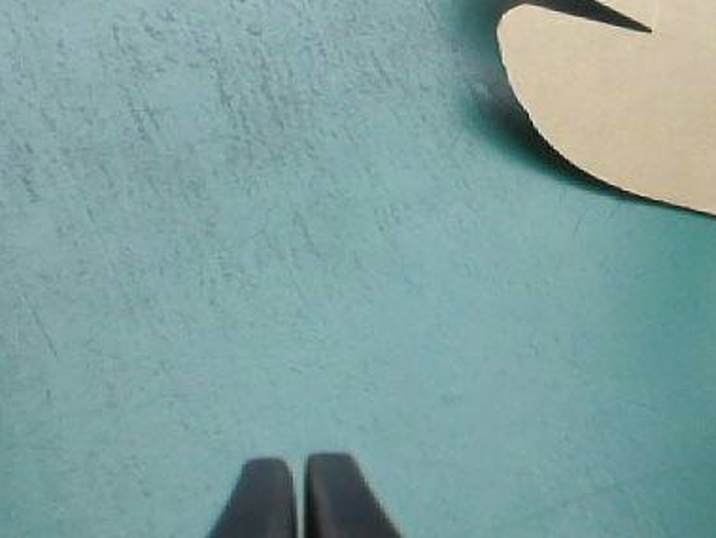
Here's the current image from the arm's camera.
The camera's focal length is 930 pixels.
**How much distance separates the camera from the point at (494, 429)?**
Approximately 0.452 m.

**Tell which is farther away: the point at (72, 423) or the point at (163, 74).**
The point at (163, 74) is the more distant one.

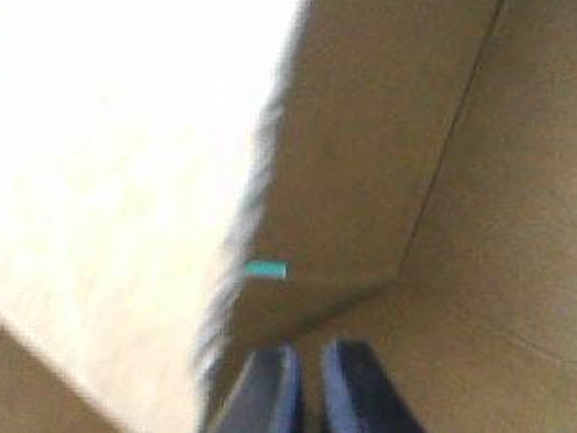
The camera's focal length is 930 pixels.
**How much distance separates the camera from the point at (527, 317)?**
Approximately 0.317 m.

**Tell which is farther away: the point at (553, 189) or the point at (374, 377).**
The point at (553, 189) is the more distant one.

